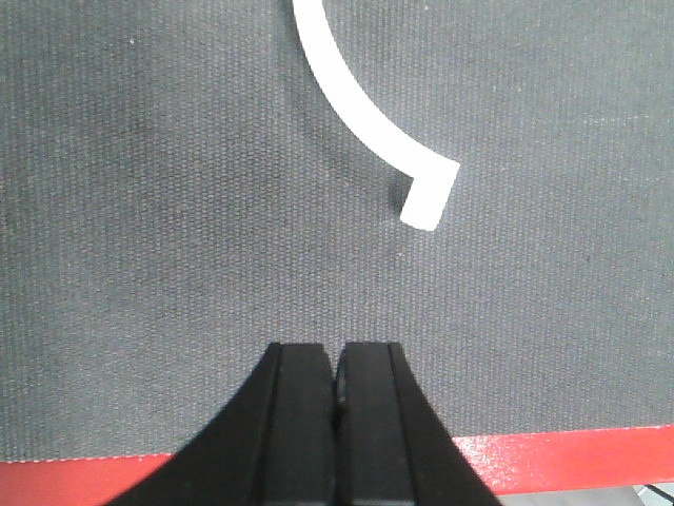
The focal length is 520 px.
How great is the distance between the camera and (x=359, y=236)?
19.9cm

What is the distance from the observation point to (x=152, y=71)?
186 millimetres

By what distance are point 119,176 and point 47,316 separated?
0.056 meters

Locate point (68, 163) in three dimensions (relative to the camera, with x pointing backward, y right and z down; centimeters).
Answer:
(-18.6, -8.9, -2.3)

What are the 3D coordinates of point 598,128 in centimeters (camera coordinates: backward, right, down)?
(-20.6, 10.7, -4.0)

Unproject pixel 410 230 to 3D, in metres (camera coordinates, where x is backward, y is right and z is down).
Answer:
(-0.209, 0.035, 0.000)

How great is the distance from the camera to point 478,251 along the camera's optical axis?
0.203m

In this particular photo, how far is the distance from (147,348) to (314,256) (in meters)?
0.071

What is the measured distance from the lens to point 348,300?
20.2cm

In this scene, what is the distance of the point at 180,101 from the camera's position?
0.618 feet

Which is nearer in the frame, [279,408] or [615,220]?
[279,408]

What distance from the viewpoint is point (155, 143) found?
190 mm

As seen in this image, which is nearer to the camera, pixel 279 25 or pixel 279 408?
pixel 279 408

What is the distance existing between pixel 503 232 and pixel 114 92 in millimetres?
152

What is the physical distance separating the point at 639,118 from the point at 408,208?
99 mm

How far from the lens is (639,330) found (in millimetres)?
218

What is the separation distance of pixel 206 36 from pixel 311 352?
13.0 centimetres

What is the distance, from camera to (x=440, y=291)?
0.672 ft

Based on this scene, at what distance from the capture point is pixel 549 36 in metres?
0.199

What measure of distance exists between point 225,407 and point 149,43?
14.3 cm

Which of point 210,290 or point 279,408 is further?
point 210,290
